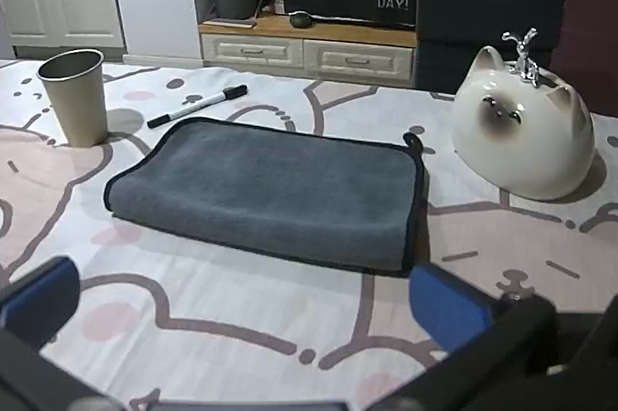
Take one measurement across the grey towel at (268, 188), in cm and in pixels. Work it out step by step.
Actual span ≈ 29.8 cm
Edges: (126, 171), (418, 206)
Apparent span = sqrt((418 - 126)^2 + (206 - 171)^2) = 294 px
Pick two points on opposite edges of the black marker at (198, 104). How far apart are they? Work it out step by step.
Actual span ≈ 15.0 cm
Edges: (147, 124), (247, 87)
Apparent span = sqrt((247 - 147)^2 + (124 - 87)^2) = 107 px
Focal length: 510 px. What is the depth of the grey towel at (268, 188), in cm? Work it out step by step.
Distance = focal length * actual span / apparent span = 510 * 29.8 / 294 = 51.7 cm
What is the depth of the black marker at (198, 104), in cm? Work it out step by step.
Distance = focal length * actual span / apparent span = 510 * 15.0 / 107 = 71.5 cm
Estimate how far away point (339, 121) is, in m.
0.630
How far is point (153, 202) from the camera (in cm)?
48.6
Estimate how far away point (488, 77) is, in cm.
49.9
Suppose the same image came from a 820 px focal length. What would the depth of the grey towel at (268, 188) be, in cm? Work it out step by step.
Distance = focal length * actual span / apparent span = 820 * 29.8 / 294 = 83.1 cm
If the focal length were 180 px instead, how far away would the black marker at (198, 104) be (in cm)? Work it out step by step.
Distance = focal length * actual span / apparent span = 180 * 15.0 / 107 = 25.2 cm
